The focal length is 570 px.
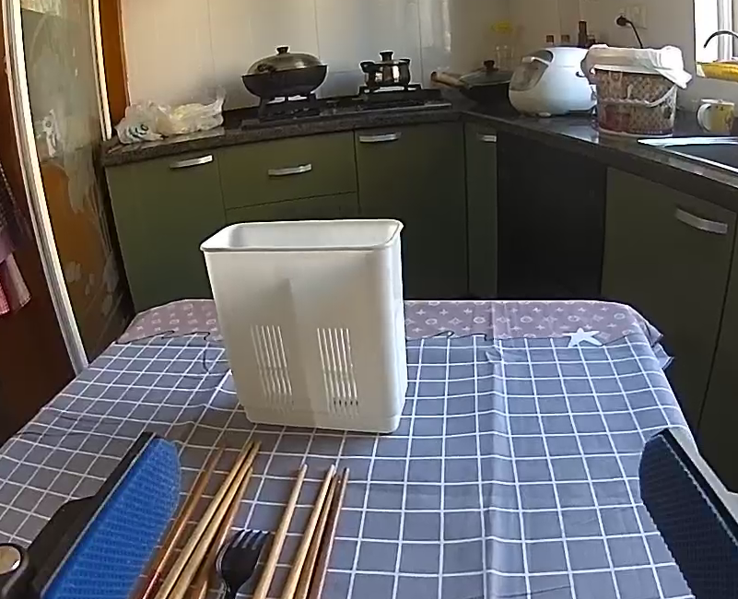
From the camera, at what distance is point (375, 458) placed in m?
0.417

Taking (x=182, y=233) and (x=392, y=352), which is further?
(x=182, y=233)

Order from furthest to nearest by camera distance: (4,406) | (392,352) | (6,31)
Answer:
(4,406)
(6,31)
(392,352)

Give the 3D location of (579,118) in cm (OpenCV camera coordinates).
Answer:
(61.5, -53.4, 153.3)

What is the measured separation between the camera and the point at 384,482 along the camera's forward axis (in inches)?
15.40

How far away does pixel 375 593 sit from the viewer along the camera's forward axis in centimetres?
30.2

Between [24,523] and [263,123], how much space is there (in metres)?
1.735

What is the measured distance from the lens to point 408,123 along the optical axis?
1.919m

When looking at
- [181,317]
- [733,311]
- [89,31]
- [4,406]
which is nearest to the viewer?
[181,317]

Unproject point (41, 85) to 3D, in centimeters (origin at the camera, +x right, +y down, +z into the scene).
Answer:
(-91.4, -57.9, 129.7)

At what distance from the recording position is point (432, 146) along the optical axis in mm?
1965

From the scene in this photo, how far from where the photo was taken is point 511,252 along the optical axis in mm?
1742

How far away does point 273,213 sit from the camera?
6.407ft

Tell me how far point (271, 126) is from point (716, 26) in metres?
1.513

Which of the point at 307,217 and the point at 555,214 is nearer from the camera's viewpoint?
the point at 555,214

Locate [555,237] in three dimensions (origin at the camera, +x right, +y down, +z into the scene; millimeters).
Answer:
(492, -164, 1443)

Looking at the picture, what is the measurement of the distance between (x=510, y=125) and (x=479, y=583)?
4.863ft

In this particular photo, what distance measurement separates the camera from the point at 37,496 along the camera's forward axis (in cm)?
38.6

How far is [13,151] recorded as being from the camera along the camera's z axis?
1.170 meters

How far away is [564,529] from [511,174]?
1.450 metres

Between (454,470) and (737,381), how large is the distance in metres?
0.713

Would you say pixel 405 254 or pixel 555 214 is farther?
pixel 405 254

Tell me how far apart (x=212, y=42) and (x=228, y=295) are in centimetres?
211.2
